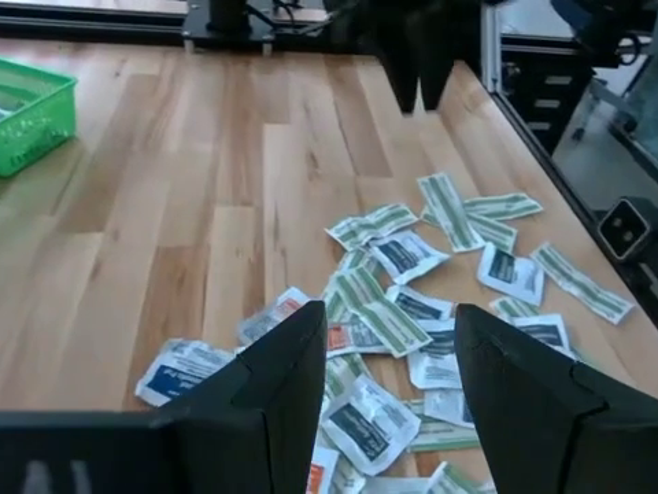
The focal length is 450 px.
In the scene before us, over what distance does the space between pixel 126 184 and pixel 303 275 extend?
0.20m

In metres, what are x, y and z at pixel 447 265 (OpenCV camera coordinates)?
(0.103, 0.016, 0.379)

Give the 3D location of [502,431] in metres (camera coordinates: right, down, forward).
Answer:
(0.032, 0.034, 0.079)

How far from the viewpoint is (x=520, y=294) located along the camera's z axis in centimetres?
36.0

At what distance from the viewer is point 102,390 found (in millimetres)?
285

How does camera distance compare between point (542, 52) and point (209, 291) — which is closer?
point (209, 291)

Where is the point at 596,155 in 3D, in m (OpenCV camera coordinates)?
(1.358, -0.462, 2.154)

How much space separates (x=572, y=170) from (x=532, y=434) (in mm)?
2315

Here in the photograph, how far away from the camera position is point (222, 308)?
334 millimetres

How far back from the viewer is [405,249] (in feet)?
1.26

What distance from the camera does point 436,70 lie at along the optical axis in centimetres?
37.3

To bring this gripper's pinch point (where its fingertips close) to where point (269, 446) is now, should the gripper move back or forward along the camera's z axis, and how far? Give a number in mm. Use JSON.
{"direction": "back", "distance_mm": 51}

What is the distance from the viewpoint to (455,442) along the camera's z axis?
27.0cm

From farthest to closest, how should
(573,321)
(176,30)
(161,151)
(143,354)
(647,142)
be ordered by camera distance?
1. (647,142)
2. (176,30)
3. (161,151)
4. (573,321)
5. (143,354)

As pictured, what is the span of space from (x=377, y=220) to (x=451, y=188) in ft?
0.32

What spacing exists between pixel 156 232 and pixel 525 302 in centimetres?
31.4

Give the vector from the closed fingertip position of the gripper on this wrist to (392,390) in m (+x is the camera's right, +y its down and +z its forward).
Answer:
(0.025, 0.076, 0.185)

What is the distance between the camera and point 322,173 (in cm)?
46.0

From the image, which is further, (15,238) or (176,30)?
(176,30)

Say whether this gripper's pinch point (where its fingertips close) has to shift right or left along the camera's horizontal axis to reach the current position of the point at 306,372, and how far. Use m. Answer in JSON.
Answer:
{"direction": "left", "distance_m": 0.021}

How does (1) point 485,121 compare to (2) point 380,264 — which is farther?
(1) point 485,121

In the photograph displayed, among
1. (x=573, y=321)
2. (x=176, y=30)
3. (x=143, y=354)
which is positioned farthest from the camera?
(x=176, y=30)

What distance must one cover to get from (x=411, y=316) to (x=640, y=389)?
0.17m

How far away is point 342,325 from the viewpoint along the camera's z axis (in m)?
0.33

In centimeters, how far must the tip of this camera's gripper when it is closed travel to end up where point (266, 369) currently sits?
4.6

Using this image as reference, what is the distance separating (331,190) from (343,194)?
0.043ft

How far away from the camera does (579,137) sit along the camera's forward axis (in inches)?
89.45
